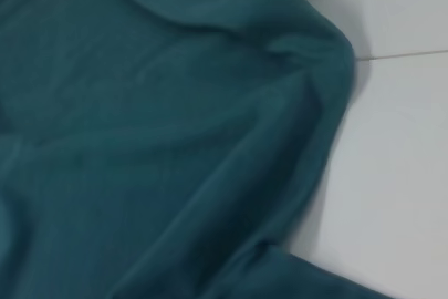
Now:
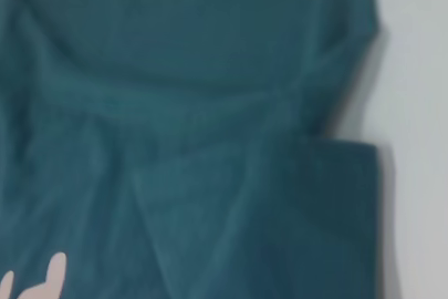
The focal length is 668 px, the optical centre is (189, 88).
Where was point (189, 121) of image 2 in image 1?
[123, 221]
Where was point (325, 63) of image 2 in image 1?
[294, 193]
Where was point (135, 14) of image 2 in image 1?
[81, 79]
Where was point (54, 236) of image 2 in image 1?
out of view
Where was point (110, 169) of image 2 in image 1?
[13, 258]
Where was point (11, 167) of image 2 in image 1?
out of view
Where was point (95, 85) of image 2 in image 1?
[17, 149]
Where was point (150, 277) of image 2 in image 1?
out of view
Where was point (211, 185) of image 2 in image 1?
out of view
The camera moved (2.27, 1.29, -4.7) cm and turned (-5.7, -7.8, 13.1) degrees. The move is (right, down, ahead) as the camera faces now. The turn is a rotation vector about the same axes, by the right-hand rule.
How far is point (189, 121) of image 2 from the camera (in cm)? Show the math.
Same point in image 1: (123, 221)
Lens distortion: small
Without the rotation = (123, 221) rotated by (5.7, 7.8, -13.1) degrees = (238, 154)
Parallax in x = 238 − 189 = 49 px
Pixels from centre = 238 − 189 = 49 px
Depth = (focal length × move right − pixels from centre × move ahead) / parallax = (668 × 2.27 − 49 × (-4.7)) / 49 = (1516.36 − (-230.3)) / 49 = 1746.66 / 49 = 35.6 cm
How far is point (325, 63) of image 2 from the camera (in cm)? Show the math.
Same point in image 1: (294, 193)
Lens distortion: small
Without the rotation = (294, 193) rotated by (5.7, 7.8, -13.1) degrees = (402, 91)
Parallax in x = 402 − 325 = 77 px
Pixels from centre = 402 − 189 = 213 px
Depth = (focal length × move right − pixels from centre × move ahead) / parallax = (668 × 2.27 − 213 × (-4.7)) / 77 = (1516.36 − (-1001.1)) / 77 = 2517.46 / 77 = 32.7 cm
